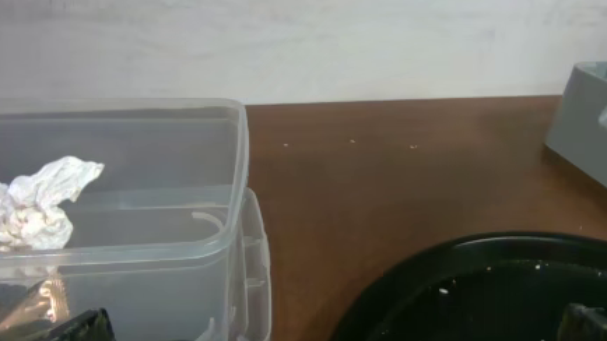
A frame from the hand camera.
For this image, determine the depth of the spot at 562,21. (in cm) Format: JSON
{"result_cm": 63.8}
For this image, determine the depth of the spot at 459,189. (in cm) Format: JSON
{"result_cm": 45.9}
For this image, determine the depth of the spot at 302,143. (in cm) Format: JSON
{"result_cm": 53.7}
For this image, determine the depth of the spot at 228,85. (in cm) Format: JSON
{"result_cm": 61.1}
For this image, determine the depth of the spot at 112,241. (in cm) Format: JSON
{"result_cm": 37.5}
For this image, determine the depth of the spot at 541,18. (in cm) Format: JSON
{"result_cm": 63.2}
